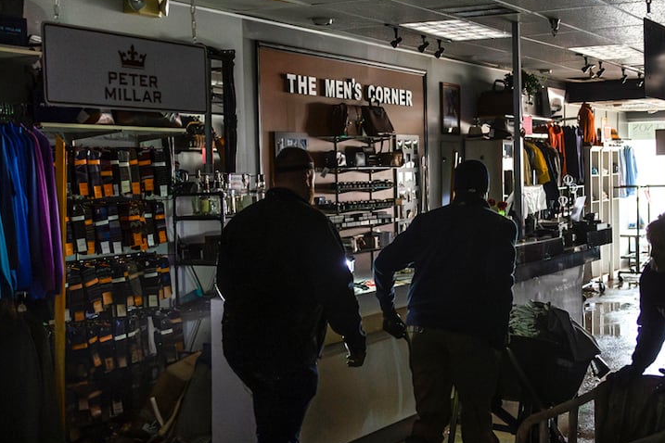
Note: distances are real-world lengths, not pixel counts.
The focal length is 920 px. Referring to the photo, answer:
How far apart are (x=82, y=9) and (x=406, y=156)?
14.5 ft

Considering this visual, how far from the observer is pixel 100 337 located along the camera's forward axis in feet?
20.3

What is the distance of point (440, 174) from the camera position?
10994 millimetres

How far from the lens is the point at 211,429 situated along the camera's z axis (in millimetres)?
5756

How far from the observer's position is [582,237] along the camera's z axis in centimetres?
896

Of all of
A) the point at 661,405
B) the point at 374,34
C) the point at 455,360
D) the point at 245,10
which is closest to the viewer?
the point at 661,405

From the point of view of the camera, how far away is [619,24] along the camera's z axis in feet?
28.4

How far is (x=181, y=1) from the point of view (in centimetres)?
710

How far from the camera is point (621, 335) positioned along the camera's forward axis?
30.5ft

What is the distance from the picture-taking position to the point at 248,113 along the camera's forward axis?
7.93m

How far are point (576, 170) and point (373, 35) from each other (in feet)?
16.0

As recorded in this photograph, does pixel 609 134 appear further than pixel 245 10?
Yes

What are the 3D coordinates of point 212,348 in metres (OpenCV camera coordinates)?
(-0.69, 0.74, 5.44)

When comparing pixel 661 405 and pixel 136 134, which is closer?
pixel 661 405

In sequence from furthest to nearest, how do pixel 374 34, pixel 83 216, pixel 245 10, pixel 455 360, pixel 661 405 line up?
pixel 374 34
pixel 245 10
pixel 83 216
pixel 455 360
pixel 661 405

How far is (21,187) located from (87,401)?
62.7 inches

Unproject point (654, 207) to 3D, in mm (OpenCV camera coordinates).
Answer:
(7150, -324, 19818)

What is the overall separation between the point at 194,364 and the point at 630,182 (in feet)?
39.8

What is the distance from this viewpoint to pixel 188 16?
724cm

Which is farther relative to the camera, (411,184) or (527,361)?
(411,184)

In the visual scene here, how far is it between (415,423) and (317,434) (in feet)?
3.83

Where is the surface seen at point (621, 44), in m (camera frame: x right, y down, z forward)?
(3.24, -1.99, 10.03)

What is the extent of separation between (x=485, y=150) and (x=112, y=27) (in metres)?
6.16
